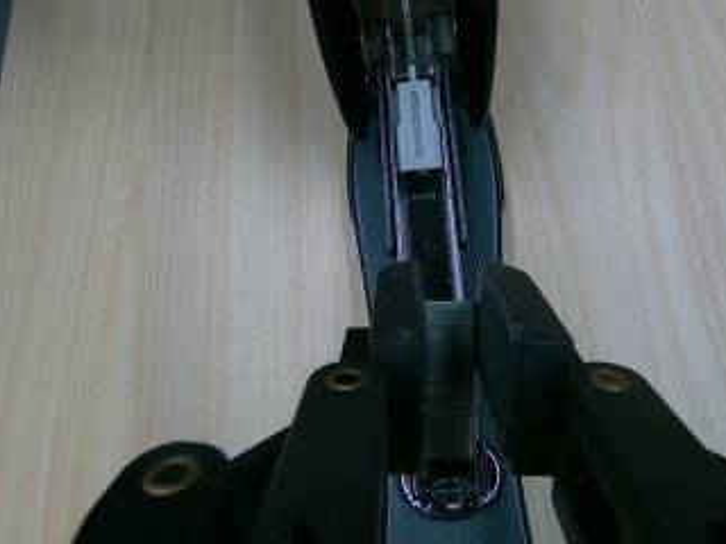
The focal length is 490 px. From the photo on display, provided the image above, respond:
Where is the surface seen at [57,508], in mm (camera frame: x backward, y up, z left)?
(-172, -79, 101)

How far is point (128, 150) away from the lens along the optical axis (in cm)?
20.8

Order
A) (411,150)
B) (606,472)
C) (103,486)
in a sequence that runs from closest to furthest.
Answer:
(606,472) < (411,150) < (103,486)

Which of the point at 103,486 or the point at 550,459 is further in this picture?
the point at 103,486

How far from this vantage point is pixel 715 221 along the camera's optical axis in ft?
0.52

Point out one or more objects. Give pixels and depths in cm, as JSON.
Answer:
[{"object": "stapler", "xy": [425, 171], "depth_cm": 14.2}]

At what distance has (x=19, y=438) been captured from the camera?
7.15 inches

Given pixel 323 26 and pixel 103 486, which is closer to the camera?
pixel 323 26

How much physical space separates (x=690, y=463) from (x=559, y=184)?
0.14 metres

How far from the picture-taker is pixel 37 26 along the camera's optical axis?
0.24m

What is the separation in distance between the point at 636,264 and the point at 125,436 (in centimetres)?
18.3

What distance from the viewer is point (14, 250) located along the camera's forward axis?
0.669 ft

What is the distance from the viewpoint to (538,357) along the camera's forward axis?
0.07 meters

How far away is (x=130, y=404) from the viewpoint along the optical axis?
177 mm

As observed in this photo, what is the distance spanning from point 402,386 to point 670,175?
0.481 ft

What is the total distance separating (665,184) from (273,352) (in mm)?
149

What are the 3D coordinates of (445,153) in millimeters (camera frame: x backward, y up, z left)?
(-143, 35, -25)

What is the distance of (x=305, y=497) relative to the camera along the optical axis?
49 mm
